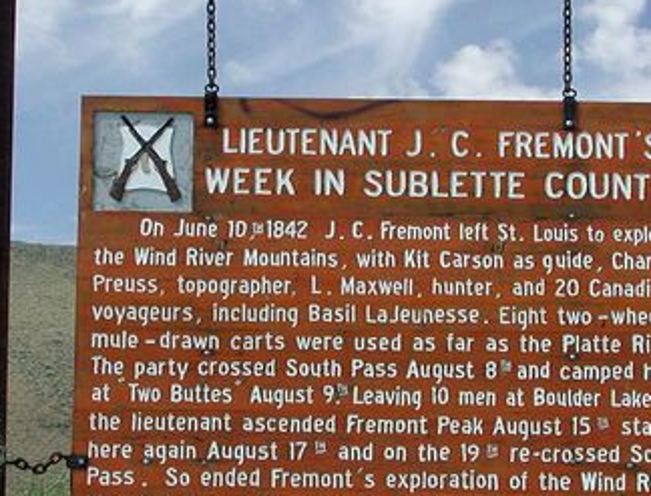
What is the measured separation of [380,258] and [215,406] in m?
0.93

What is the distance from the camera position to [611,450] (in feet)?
21.5

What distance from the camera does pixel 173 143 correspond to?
667 centimetres

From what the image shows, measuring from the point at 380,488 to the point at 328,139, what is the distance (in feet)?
4.93

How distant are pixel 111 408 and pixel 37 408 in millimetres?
28530

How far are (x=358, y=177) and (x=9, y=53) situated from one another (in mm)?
1630

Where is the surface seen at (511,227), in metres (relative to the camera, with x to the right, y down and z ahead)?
(0.79, -0.09, 6.59)

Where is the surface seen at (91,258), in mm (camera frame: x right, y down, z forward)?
(-999, 42, 6646)

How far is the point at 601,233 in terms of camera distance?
661cm

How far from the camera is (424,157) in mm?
6646

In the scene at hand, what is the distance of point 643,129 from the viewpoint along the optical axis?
669 cm

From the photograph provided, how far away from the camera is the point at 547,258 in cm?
658

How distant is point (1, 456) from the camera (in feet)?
21.0

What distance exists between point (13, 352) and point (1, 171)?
32.1 m

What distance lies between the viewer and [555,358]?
21.5ft

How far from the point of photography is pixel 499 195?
661 cm

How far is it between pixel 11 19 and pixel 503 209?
2.31m

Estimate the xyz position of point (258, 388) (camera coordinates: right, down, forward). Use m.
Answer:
(-0.28, 0.59, 6.54)
